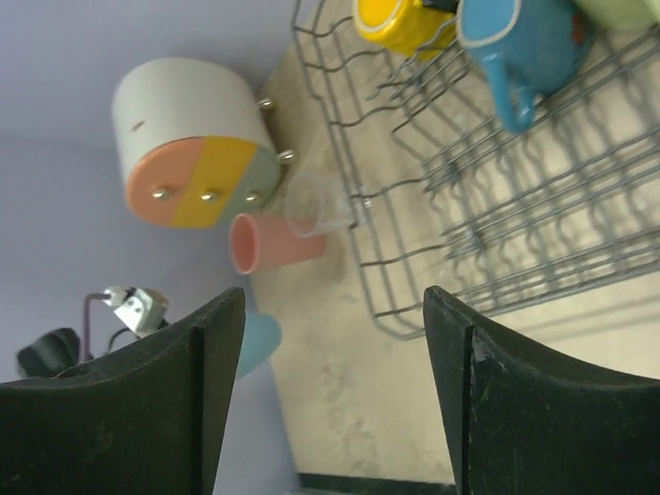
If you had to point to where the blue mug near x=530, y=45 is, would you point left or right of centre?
right

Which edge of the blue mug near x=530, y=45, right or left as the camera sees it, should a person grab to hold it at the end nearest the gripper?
left

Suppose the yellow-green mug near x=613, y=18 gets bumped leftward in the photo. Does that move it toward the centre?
yes

